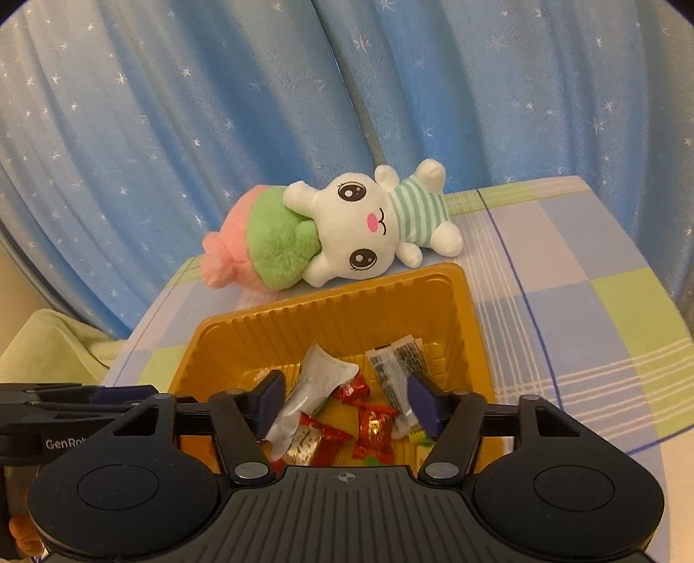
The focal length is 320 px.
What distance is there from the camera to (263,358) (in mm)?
332

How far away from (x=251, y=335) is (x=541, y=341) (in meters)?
0.274

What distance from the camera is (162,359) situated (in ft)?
1.420

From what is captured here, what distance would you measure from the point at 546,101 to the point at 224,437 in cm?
55.4

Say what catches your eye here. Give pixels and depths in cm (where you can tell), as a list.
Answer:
- yellow-green cloth (48, 346)
- dark seed packet (396, 364): 25.4 cm
- orange plastic tray (330, 312): 28.7 cm

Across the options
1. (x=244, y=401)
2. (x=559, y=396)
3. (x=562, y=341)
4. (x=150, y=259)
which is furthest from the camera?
(x=150, y=259)

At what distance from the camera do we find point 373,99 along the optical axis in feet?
1.418

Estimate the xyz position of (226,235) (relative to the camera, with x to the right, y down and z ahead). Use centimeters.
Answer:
(-14.7, -8.1, 37.6)

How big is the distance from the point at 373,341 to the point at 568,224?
28.1 cm

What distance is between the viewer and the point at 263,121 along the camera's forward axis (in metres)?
0.551

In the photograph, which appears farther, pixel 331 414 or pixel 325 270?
pixel 325 270

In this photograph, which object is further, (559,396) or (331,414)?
(331,414)

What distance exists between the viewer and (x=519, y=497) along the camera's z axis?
4.5cm

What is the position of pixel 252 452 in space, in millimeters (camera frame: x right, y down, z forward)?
(-20, 33, 64)

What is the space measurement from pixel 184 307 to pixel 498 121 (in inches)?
23.94

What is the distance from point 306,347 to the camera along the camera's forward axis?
31.2cm

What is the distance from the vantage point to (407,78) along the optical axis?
0.438 metres

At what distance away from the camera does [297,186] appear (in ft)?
1.160
